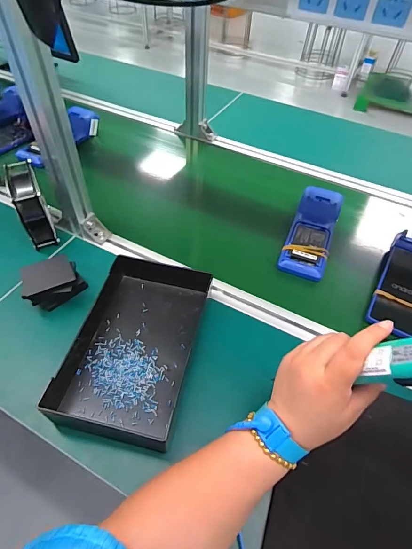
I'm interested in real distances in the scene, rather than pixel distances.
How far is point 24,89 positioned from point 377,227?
73.6cm

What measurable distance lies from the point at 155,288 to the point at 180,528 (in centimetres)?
34.4

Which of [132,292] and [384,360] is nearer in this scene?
[384,360]

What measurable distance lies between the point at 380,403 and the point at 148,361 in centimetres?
31.6

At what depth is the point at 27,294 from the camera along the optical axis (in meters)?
0.52

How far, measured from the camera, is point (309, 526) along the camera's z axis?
0.38 meters

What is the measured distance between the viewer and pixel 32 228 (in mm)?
596

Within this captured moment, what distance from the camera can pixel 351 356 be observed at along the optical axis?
313mm

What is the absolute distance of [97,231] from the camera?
0.66m

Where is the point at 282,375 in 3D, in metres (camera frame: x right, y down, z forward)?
(0.080, 0.105, 0.361)

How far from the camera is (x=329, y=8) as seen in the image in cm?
39.1

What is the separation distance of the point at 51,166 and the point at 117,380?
350 mm

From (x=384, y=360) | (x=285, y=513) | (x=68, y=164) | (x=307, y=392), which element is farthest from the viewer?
(x=68, y=164)

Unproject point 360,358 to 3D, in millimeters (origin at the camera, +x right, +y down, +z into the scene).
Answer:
(138, 75, 310)

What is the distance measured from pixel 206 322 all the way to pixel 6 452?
0.94 m

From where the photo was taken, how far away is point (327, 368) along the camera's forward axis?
323 mm

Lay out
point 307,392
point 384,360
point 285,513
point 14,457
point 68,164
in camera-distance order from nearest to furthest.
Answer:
1. point 384,360
2. point 307,392
3. point 285,513
4. point 68,164
5. point 14,457

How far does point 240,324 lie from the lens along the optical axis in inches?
21.66

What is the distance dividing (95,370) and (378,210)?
69.1cm

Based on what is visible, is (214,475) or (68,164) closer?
(214,475)

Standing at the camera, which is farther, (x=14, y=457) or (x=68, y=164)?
(x=14, y=457)

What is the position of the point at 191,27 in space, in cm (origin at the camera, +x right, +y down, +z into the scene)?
(-3.2, -52.7, 73.9)

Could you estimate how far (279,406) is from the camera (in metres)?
0.35
